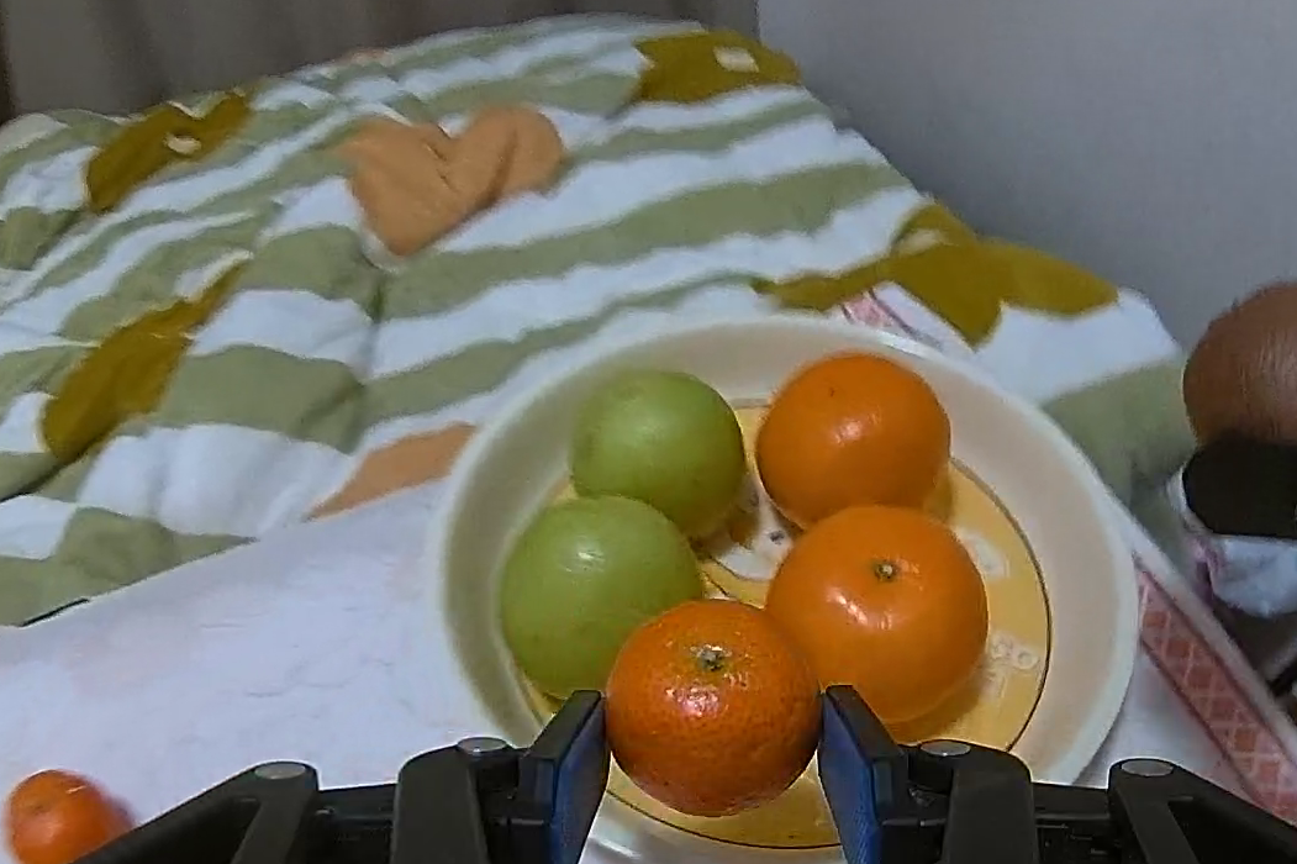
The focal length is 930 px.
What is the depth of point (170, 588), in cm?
28.6
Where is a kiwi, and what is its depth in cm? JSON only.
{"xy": [1291, 364], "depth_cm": 15.0}
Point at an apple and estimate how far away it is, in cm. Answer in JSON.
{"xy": [599, 565], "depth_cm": 22.4}
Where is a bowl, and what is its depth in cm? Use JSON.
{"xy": [1031, 509], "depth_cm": 28.8}
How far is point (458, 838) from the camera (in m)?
0.086
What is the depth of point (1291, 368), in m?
0.150
